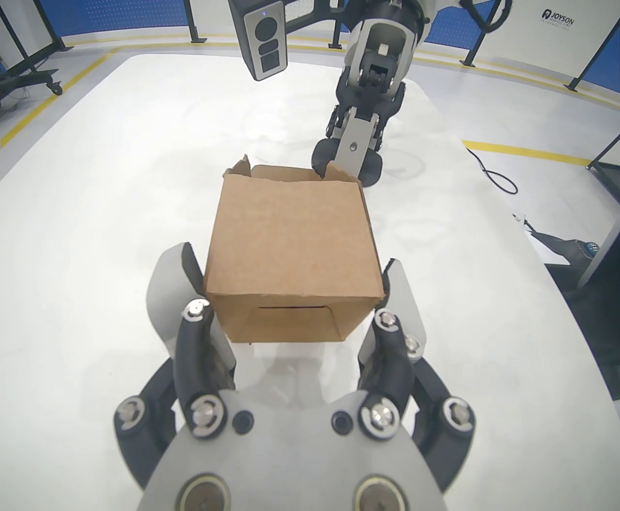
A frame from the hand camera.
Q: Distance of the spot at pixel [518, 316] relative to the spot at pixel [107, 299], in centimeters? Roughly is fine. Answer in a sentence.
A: In the real scene, the spot at pixel [107, 299] and the spot at pixel [518, 316] are separated by 34 cm, point to point.
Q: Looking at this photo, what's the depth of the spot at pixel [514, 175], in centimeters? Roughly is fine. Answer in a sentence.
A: Seen from the camera, the spot at pixel [514, 175] lies at a depth of 132 cm.
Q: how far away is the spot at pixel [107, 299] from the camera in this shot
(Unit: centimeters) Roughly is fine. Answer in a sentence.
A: Along the camera's viewing axis, the spot at pixel [107, 299] is 17 cm out.
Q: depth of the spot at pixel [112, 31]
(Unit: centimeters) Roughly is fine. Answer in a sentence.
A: From the viewpoint of this photo, the spot at pixel [112, 31] is 215 cm away.
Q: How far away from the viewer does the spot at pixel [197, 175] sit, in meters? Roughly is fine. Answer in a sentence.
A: The distance between the lens and the spot at pixel [197, 175] is 0.25 m.
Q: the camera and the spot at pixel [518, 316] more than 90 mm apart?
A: yes
